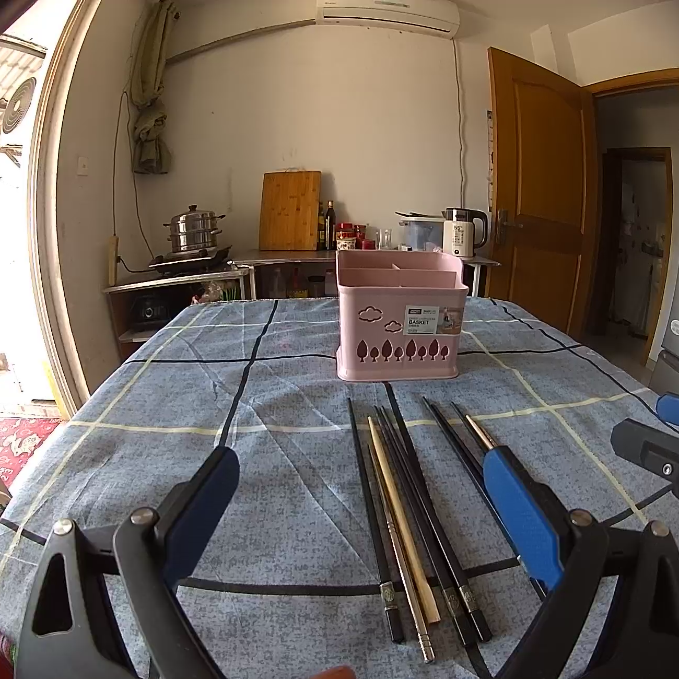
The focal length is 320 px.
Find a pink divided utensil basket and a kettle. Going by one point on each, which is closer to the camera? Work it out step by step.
Pink divided utensil basket: at (403, 303), depth: about 34.1 cm
Kettle: at (458, 230), depth: about 129.7 cm
Comparison: 34.1 < 129.7
Answer: pink divided utensil basket
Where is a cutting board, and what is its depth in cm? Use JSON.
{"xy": [290, 194], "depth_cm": 150.4}
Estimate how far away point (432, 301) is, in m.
0.343
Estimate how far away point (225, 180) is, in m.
1.456
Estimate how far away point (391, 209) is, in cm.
164.2
